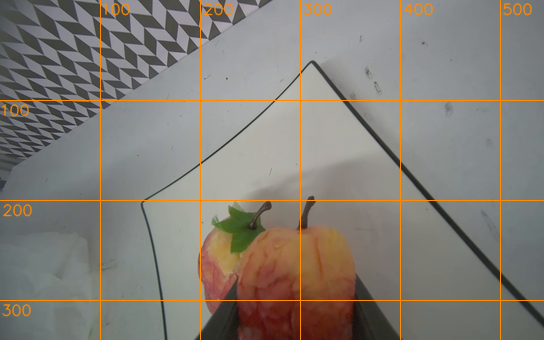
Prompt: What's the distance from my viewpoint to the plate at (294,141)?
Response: Depth: 7 inches.

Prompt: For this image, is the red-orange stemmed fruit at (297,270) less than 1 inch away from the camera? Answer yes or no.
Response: No

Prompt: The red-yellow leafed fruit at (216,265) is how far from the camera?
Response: The red-yellow leafed fruit at (216,265) sits about 4 inches away.

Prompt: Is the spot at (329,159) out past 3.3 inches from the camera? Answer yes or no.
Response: Yes

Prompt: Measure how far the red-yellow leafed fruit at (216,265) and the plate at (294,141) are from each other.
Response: The distance is about 4 inches.

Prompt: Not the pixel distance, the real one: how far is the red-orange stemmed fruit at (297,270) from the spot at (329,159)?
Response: Around 4 inches, point to point.

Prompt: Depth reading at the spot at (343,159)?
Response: Approximately 6 inches.

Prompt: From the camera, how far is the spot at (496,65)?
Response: Somewhere near 5 inches.

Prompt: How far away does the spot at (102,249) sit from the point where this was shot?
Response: About 9 inches.

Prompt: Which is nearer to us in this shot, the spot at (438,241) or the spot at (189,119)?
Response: That's the spot at (438,241).

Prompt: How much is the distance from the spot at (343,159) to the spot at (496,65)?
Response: Best guess: 5 inches.

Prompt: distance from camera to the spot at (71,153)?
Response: 14 inches, roughly.

